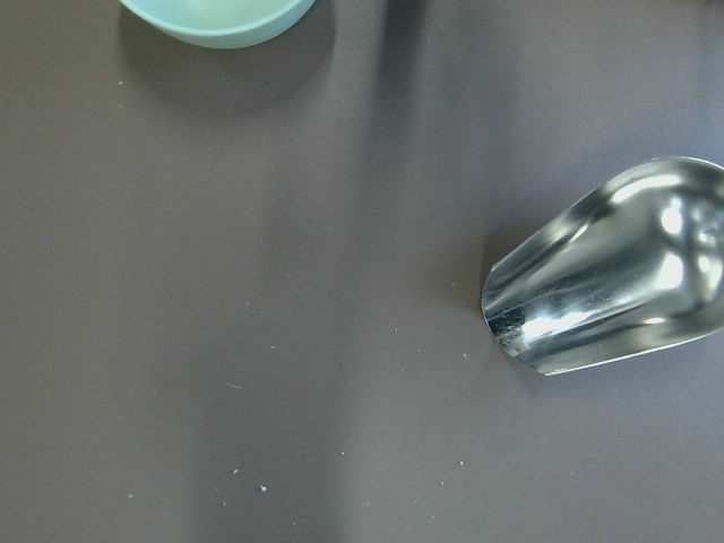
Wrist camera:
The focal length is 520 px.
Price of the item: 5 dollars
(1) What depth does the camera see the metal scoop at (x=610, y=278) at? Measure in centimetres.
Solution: 29
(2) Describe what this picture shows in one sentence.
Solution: A shiny metal scoop lies on the right of a dark grey-brown surface dotted with small pale specks, with part of a pale green, rounded container at the top edge.
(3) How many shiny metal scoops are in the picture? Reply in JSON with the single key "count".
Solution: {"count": 1}
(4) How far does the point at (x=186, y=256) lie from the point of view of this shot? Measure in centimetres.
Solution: 31
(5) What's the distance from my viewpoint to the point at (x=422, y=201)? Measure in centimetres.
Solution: 31
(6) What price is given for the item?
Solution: 5 dollars
